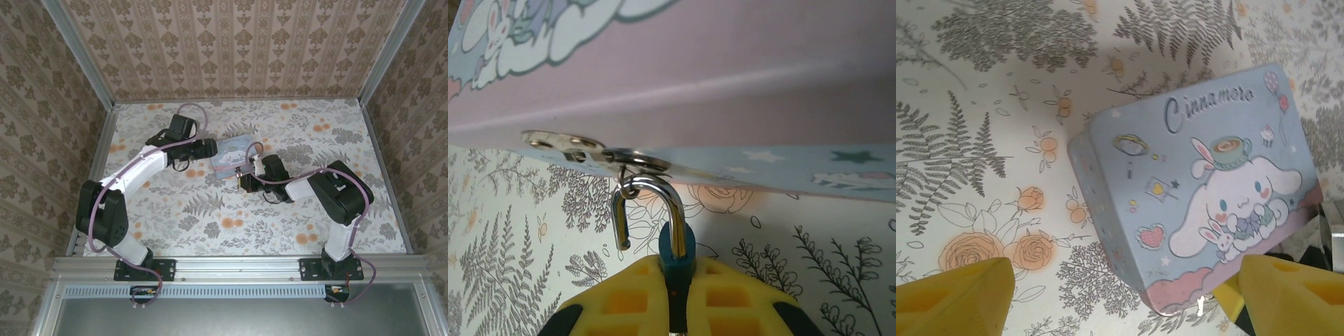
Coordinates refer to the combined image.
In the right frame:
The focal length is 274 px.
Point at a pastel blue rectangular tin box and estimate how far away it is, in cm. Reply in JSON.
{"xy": [1197, 189], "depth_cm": 17.4}
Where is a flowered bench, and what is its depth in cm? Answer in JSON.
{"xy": [980, 92], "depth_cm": 20.0}
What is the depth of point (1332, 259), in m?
0.190
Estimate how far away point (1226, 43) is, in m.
0.296
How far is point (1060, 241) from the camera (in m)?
0.213
